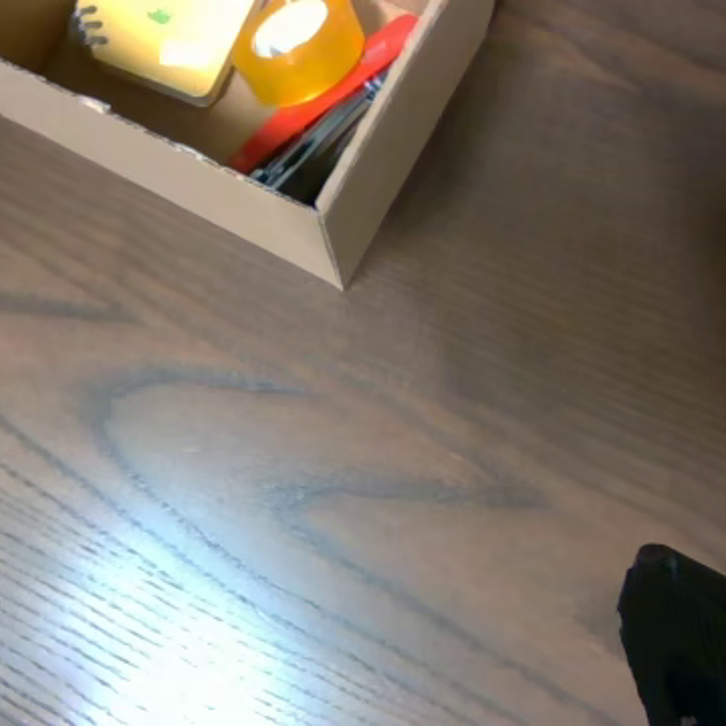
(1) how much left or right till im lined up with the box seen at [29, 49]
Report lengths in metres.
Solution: Maybe 0.131 m left.
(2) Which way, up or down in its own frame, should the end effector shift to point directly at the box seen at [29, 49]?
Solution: In the tool frame, the vertical direction toward the box seen at [29, 49] is up.
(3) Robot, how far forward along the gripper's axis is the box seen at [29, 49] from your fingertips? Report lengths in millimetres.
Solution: 273 mm from the fingertips.
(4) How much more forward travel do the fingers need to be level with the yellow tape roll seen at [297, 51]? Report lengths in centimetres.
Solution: Looks like 21.7 cm.
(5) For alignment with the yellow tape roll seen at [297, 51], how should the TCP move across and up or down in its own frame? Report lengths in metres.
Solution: It's 0.002 m left and 0.075 m up in the gripper's frame.
